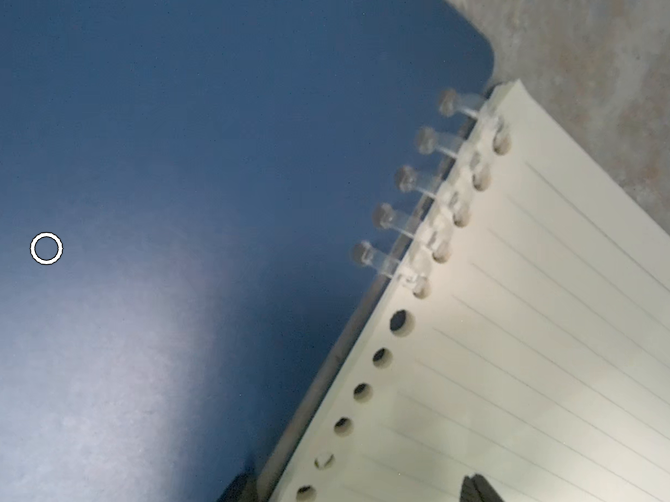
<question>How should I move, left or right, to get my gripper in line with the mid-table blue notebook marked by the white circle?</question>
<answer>Left for the mid-table blue notebook marked by the white circle.</answer>
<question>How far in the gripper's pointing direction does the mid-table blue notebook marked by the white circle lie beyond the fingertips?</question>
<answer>Looks like 0.011 m.</answer>
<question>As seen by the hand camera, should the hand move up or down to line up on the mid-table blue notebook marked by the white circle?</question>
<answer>It has to go up to point at the mid-table blue notebook marked by the white circle.</answer>
